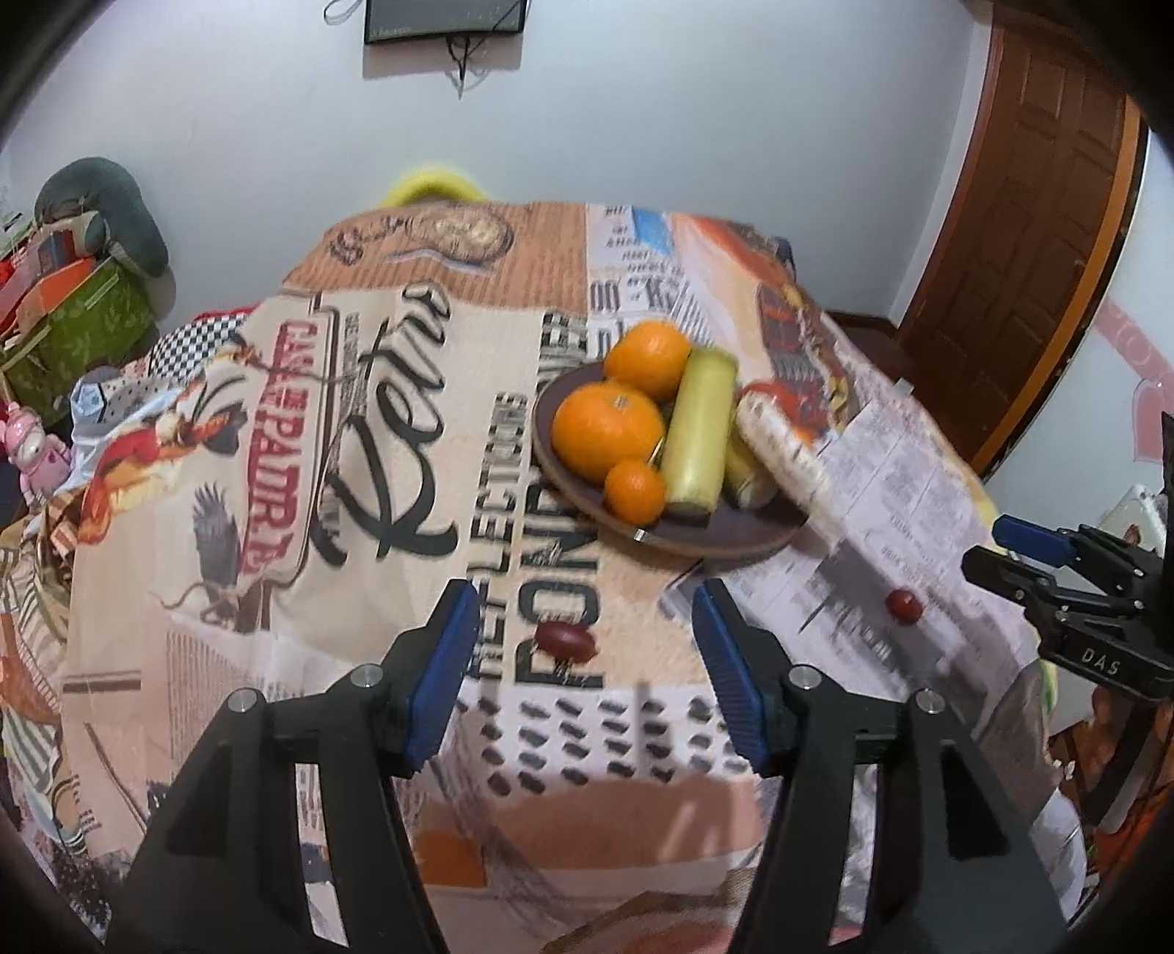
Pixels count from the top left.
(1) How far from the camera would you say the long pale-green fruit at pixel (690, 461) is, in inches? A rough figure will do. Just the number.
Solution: 9
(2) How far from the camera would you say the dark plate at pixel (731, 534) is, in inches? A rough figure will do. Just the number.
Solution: 10
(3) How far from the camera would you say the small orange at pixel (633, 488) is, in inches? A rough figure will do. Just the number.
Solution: 9
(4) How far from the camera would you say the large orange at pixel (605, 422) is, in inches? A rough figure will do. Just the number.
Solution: 10
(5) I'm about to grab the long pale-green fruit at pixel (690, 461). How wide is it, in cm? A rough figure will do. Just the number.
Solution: 4
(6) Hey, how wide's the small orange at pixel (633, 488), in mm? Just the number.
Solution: 34
